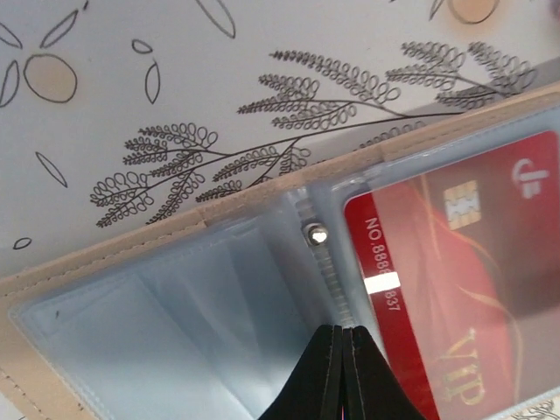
**In terms of horizontal position, is the gripper to the right of the red VIP card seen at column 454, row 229? Yes or no?**
No.

**In the photo, does the tan card holder seen at column 32, row 312 need to be moved right or left to come in line with the stationary gripper?**
right

**Answer down or up: on screen, which way is the tan card holder seen at column 32, row 312 from the red VIP card?**
down

